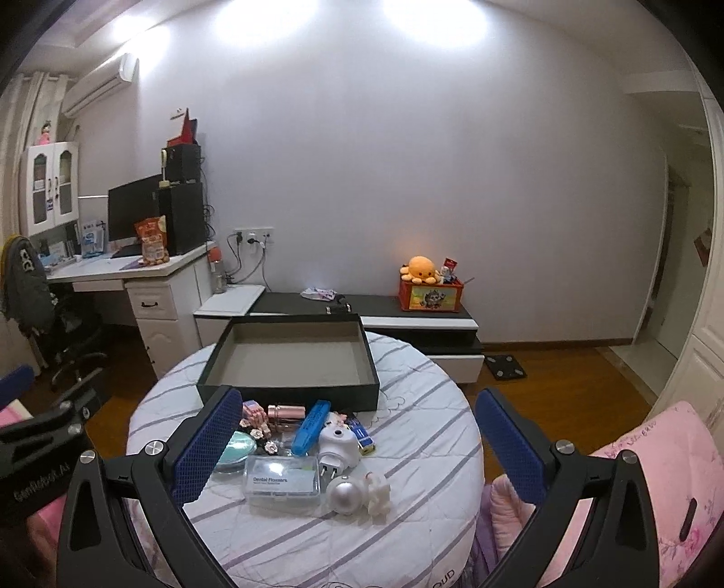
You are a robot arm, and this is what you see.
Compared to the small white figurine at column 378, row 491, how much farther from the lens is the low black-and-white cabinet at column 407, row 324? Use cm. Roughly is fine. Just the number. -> 108
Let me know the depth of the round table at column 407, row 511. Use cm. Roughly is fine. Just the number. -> 25
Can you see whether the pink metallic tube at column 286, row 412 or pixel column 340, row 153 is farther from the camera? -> pixel column 340, row 153
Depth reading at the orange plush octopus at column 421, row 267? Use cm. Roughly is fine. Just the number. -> 138
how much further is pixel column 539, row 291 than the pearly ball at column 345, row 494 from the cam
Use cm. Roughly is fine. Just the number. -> 141
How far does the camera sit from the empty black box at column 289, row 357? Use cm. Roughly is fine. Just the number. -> 53
